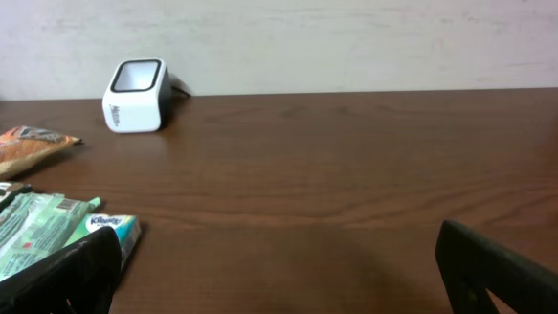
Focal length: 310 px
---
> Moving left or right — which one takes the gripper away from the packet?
right
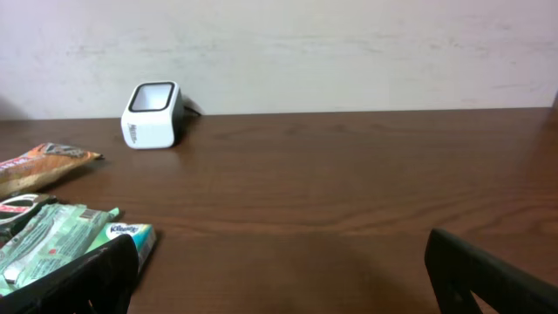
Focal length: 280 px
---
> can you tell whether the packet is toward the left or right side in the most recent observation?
left
